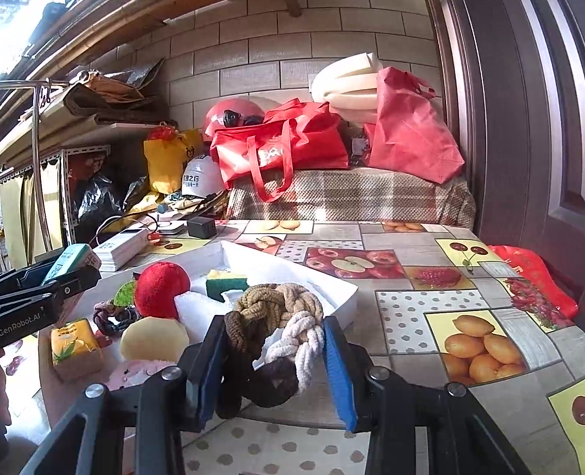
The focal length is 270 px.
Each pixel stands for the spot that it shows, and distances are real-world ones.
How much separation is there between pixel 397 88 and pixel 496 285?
58.0 cm

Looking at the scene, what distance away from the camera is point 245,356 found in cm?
10.0

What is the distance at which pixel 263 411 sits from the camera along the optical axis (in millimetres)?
172

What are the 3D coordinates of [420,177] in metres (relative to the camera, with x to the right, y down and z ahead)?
(0.344, -0.163, 0.651)

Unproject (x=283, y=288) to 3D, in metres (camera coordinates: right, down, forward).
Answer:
(-0.004, 0.024, 0.123)

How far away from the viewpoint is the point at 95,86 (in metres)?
0.664

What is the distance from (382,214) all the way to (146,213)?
0.861 metres

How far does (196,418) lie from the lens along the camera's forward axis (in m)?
0.059

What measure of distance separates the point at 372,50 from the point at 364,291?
103.1 cm

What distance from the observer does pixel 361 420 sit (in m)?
0.060

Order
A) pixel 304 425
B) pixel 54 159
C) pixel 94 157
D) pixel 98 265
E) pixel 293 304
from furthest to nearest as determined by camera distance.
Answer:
pixel 94 157
pixel 54 159
pixel 98 265
pixel 304 425
pixel 293 304

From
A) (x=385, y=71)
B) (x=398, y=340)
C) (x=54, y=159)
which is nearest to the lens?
(x=398, y=340)

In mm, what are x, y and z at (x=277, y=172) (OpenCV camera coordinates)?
(-42, -186, 757)

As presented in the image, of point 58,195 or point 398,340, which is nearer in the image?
point 398,340

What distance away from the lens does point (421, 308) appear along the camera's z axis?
0.296m

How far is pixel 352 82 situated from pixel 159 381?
0.850 m

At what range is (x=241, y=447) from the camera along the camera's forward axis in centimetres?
13.9

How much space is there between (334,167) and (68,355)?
746mm

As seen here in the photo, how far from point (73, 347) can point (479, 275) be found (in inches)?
21.37

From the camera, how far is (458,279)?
35.0 cm

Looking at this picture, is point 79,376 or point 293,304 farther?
point 79,376

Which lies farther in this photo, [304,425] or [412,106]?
[412,106]

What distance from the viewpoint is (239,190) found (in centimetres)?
81.0
